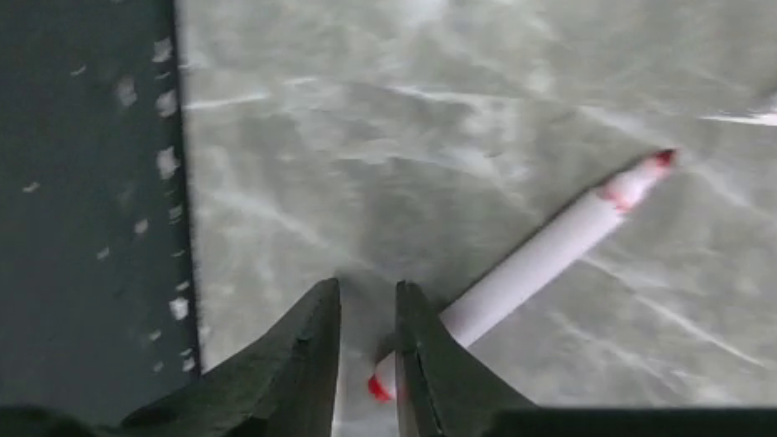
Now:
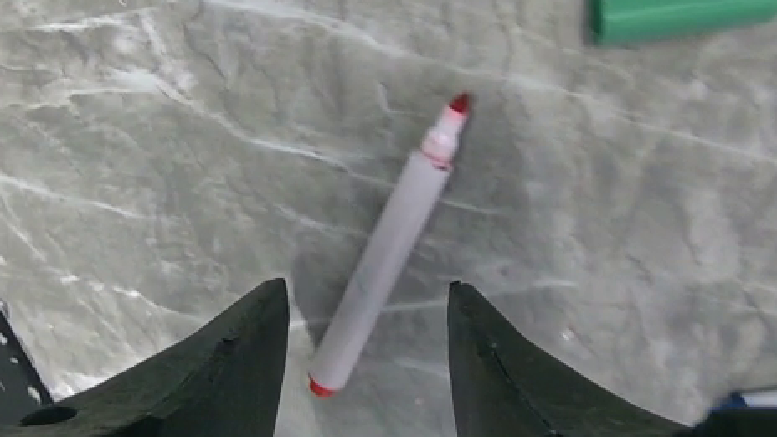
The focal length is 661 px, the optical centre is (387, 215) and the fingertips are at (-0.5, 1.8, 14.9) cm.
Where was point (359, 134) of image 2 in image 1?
[665, 264]
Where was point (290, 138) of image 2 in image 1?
[596, 250]
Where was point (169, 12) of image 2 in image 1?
[535, 109]
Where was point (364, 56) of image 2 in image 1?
[705, 196]
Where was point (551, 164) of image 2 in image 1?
out of view
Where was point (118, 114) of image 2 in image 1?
[431, 186]
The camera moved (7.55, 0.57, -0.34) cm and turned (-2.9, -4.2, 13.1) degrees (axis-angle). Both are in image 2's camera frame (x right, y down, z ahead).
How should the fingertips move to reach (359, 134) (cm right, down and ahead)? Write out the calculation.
In image 1: (665, 264)
Lens distortion: small
With the camera's turn undone = (665, 264) rotated by (2.9, 4.2, -13.1) degrees = (724, 160)
Shift in x = 724 - 359 = 365 px
Pixels from centre = 724 - 387 = 337 px
Depth = (focal length * move right - pixels from centre * move ahead) / shift = (661 * 7.55 - 337 * (-0.34)) / 365 = (4990.55 - (-114.58)) / 365 = 5105.13 / 365 = 14.0 cm
Right of the camera = (x - centre x) * depth / focal length = (359 - 387) * 14.0 / 661 = -0.6 cm
Down from the camera = (y - centre y) * depth / focal length = (134 - 215) * 14.0 / 661 = -1.7 cm
Offset = (right, down, depth) - fingertips = (-0.6, -1.7, 14.0) - (-0.5, 1.8, 14.9) = (-0.1, -3.5, -0.9) cm
Between the fingers? no
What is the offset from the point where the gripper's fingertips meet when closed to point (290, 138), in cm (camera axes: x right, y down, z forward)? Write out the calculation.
In image 1: (596, 250)
Lens distortion: small
With the camera's turn undone = (596, 250) rotated by (2.9, 4.2, -13.1) degrees = (649, 162)
Shift in x = 649 - 290 = 359 px
Pixels from centre = 649 - 387 = 262 px
Depth = (focal length * move right - pixels from centre * move ahead) / shift = (661 * 7.55 - 262 * (-0.34)) / 359 = (4990.55 - (-89.08)) / 359 = 5079.63 / 359 = 14.1 cm
Right of the camera = (x - centre x) * depth / focal length = (290 - 387) * 14.1 / 661 = -2.1 cm
Down from the camera = (y - centre y) * depth / focal length = (138 - 215) * 14.1 / 661 = -1.6 cm
Offset = (right, down, depth) - fingertips = (-2.1, -1.6, 14.1) - (-0.5, 1.8, 14.9) = (-1.6, -3.4, -0.8) cm
Between the fingers? no
